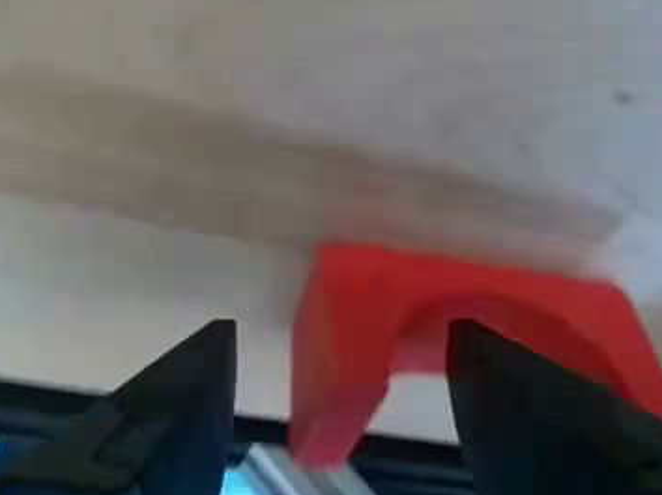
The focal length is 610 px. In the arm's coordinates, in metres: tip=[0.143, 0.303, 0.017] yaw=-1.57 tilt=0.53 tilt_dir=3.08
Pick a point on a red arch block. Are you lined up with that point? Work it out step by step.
Red arch block: pixel (388, 296)
Spot straight below the gripper: (354, 345)
Gap right in the image ≈ 0.005 m
Gap up in the image ≈ 0.010 m
Image right, in the arm's axes = (cos(yaw), sin(yaw)) = (cos(-1.57), sin(-1.57)) = (0.001, -1.000)
Image up, in the arm's axes = (-sin(yaw), cos(yaw)) = (1.000, 0.001)
Move = gap right × image right + gap up × image up = 0.005 × (0.001, -1.000) + 0.010 × (1.000, 0.001) = (0.010, -0.005) m
Target = tip + move = (0.143, 0.303) + (0.010, -0.005) = (0.153, 0.298) m
Distance to move = √(0.010² + (-0.005)²) = 0.011 m
Lined up (within 0.02 m)? 0.011 < 0.02, so yes
